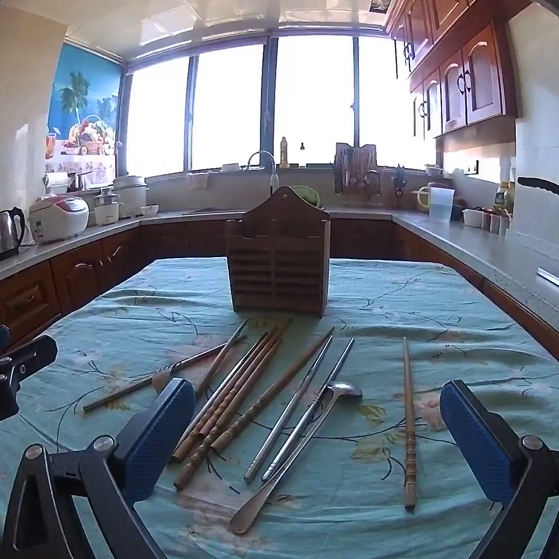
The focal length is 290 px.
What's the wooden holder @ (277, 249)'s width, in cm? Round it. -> My estimate is 13cm.
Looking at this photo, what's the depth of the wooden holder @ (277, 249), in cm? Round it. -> Depth: 35cm.
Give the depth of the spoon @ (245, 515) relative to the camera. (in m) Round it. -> Its depth is about 0.13m.
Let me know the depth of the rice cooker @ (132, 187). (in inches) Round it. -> Roughly 55in from the viewpoint.
